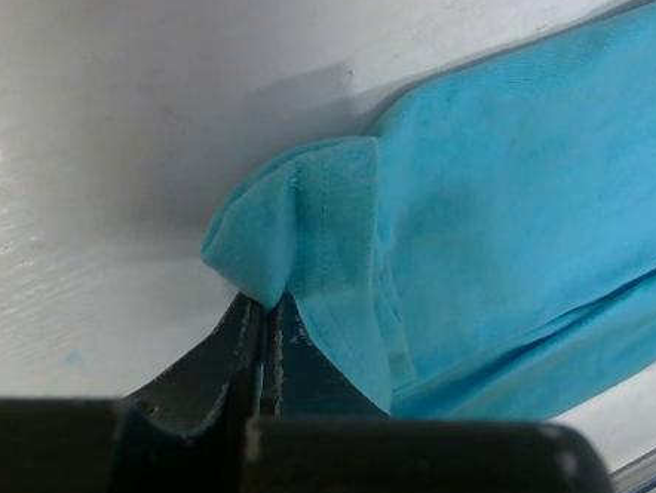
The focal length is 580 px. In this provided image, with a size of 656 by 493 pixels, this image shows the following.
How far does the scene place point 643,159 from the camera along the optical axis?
0.206 metres

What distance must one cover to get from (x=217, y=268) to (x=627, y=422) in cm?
35.0

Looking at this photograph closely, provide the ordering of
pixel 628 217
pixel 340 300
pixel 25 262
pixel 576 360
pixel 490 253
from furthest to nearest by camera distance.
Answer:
1. pixel 576 360
2. pixel 628 217
3. pixel 490 253
4. pixel 340 300
5. pixel 25 262

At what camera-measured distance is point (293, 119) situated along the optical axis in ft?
0.466

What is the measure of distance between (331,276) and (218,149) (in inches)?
1.81

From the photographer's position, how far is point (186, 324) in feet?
0.559

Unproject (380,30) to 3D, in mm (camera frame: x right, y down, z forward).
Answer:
(12, -51, 137)

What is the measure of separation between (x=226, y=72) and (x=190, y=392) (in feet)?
0.246

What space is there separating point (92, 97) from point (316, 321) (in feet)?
0.272

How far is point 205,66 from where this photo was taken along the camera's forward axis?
0.408 feet

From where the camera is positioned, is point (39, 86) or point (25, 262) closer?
point (39, 86)

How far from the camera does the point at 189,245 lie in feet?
0.501

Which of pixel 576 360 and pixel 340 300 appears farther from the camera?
pixel 576 360

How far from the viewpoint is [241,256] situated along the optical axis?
139 mm

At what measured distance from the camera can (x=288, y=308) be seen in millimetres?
128

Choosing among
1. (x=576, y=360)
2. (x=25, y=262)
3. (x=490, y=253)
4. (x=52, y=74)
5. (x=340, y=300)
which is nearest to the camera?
(x=52, y=74)

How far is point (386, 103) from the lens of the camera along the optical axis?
15.1 cm

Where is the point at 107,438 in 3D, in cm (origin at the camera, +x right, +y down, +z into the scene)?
(-1.3, 1.1, 3.3)

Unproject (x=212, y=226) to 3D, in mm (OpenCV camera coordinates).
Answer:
(-30, -5, 149)

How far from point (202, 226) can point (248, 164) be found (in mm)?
21

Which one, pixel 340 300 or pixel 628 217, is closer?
pixel 340 300

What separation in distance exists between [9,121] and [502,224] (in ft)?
0.484

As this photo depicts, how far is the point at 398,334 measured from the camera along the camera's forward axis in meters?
0.200
